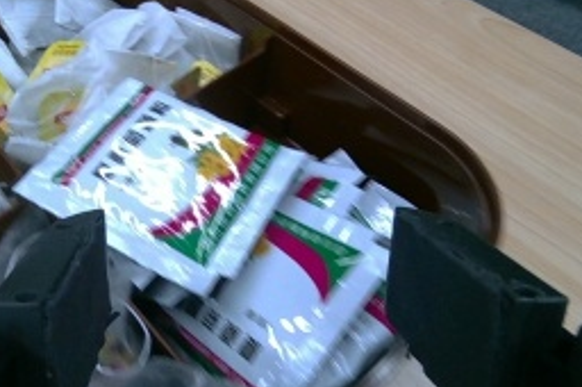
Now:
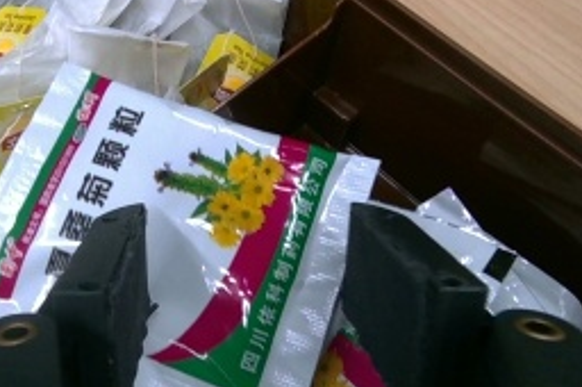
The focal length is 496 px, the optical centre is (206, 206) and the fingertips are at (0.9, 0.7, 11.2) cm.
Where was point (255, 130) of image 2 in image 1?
[229, 123]
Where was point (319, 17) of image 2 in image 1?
[257, 47]
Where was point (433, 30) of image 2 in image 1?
[337, 60]
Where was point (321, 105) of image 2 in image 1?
[265, 109]
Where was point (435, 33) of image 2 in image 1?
[338, 61]
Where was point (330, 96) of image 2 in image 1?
[271, 102]
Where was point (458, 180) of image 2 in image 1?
[349, 146]
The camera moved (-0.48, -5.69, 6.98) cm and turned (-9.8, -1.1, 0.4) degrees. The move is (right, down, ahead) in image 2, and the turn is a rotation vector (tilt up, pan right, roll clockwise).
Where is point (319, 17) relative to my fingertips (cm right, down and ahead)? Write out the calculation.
In image 1: (257, 47)
Lens distortion: small
With the camera's turn undone = (257, 47) rotated by (9.8, 1.1, -0.4) degrees = (269, -54)
Shift in y = -54 − 17 = -71 px
Pixels from centre = -54 − 206 = -260 px
Depth = (focal length × move down − pixels from centre × move ahead) / shift = (496 × (-5.69) − (-260) × 6.98) / (-71) = (-2822.24 − (-1814.8)) / (-71) = -1007.44 / (-71) = 14.2 cm
Right of the camera = (x − centre x) × depth / focal length = (319 − 206) × 14.2 / 496 = 3.2 cm
Down from the camera = (y − centre y) × depth / focal length = (17 − 206) × 14.2 / 496 = -5.4 cm
Offset = (right, down, depth) − fingertips = (3.2, -5.4, 14.2) − (0.9, 0.7, 11.2) = (2.3, -6.1, 3.0) cm
If I closed now, would that point be between the fingertips? no
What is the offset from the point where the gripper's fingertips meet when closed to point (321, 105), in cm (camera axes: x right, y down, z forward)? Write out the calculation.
In image 1: (265, 109)
Lens distortion: small
With the camera's turn undone = (265, 109) rotated by (9.8, 1.1, -0.4) degrees = (277, 16)
Shift in y = 16 − 105 = -89 px
Pixels from centre = 16 − 206 = -190 px
Depth = (focal length × move down − pixels from centre × move ahead) / shift = (496 × (-5.69) − (-190) × 6.98) / (-89) = (-2822.24 − (-1326.2)) / (-89) = -1496.04 / (-89) = 16.8 cm
Right of the camera = (x − centre x) × depth / focal length = (321 − 206) × 16.8 / 496 = 3.9 cm
Down from the camera = (y − centre y) × depth / focal length = (105 − 206) × 16.8 / 496 = -3.4 cm
Offset = (right, down, depth) − fingertips = (3.9, -3.4, 16.8) − (0.9, 0.7, 11.2) = (3.0, -4.1, 5.6) cm
If I closed now, would that point be between the fingertips? no
